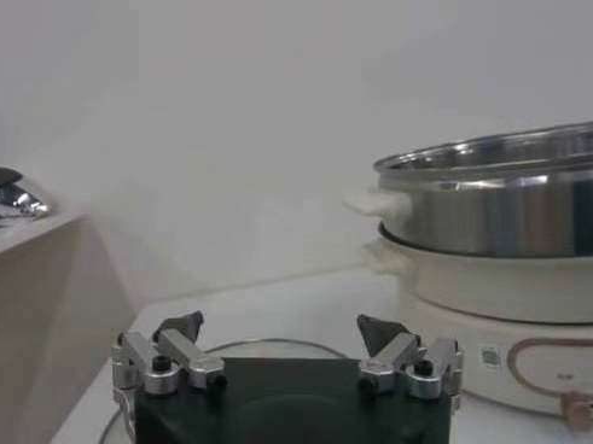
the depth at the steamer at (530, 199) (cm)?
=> 30.0 cm or so.
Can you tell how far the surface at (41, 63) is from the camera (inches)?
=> The surface at (41, 63) sits about 25.9 in away.
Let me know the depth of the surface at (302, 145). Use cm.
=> 71.6 cm, roughly.
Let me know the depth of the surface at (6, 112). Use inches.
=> Its depth is about 26.4 in.
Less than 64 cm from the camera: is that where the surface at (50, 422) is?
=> no
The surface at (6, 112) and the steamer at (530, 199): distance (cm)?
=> Roughly 80.3 cm.
